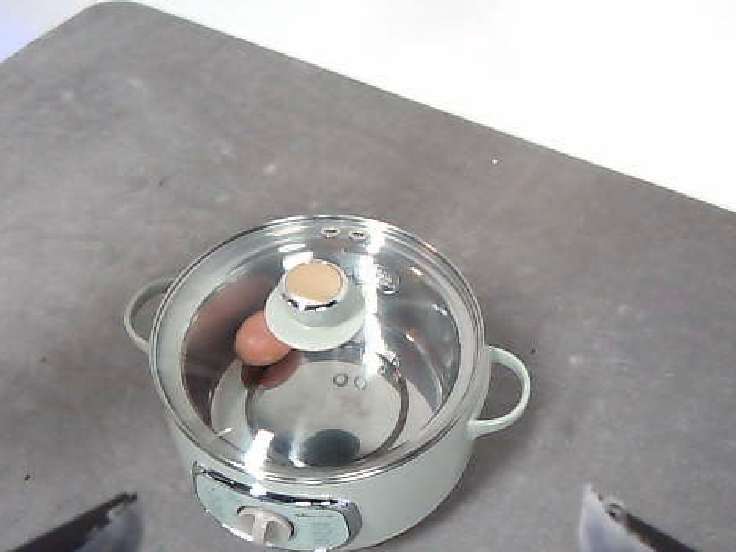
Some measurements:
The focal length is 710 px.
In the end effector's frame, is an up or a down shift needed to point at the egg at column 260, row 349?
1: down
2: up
1: down
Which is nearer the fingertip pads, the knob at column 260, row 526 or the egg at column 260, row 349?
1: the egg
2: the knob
2: the knob
